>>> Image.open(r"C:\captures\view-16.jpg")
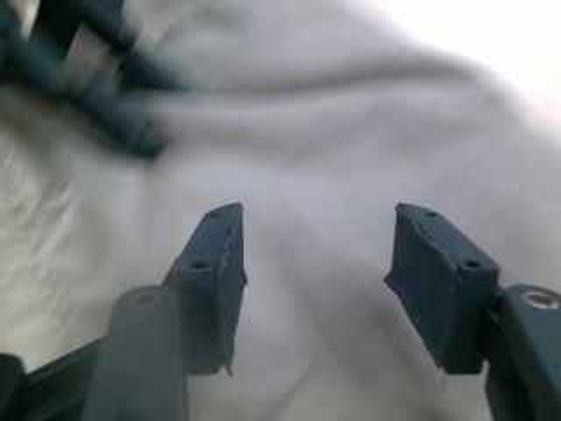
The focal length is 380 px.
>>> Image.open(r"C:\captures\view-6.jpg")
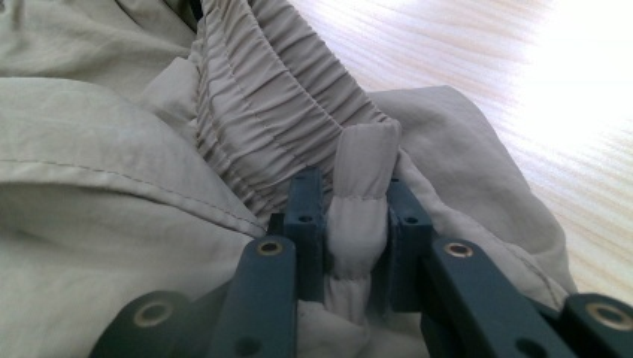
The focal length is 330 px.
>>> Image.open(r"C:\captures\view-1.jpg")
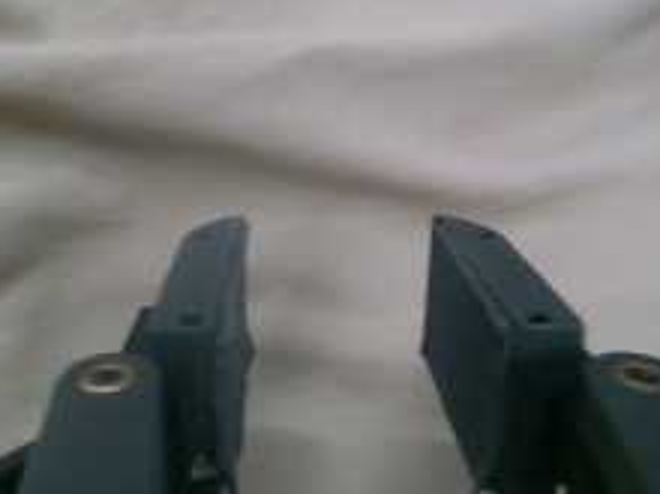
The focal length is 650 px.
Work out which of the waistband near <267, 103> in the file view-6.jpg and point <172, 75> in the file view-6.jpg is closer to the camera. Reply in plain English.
The nearer one is the waistband near <267, 103> in the file view-6.jpg.
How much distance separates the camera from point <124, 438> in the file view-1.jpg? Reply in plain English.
About 0.059 meters from the camera.
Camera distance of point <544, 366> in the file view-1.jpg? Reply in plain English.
Estimated at 0.074 meters.
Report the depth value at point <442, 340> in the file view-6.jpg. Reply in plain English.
Somewhere near 0.063 meters.
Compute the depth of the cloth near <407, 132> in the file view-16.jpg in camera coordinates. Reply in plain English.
Approximately 0.182 meters.
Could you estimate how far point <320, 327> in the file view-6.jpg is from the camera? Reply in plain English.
About 0.078 meters from the camera.
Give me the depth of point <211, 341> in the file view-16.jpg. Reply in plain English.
Close to 0.072 meters.
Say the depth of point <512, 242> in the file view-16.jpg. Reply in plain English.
Somewhere near 0.145 meters.
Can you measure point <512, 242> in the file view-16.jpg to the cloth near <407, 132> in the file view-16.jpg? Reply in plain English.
They're about 0.068 meters apart.
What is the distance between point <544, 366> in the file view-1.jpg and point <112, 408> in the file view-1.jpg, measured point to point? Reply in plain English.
Around 0.046 meters.
